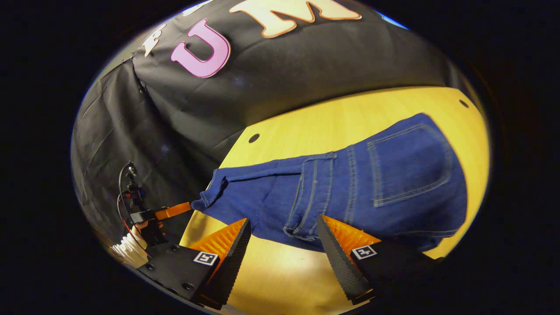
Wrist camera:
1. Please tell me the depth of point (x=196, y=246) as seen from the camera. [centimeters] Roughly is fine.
It's 8cm away.
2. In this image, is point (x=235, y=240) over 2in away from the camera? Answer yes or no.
Yes
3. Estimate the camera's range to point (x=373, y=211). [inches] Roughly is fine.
5in or so.
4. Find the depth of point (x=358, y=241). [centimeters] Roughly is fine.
Somewhere near 8cm.
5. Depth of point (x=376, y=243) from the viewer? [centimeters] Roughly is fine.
Its depth is about 7cm.
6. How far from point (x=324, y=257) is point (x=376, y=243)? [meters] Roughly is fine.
Roughly 0.10m.
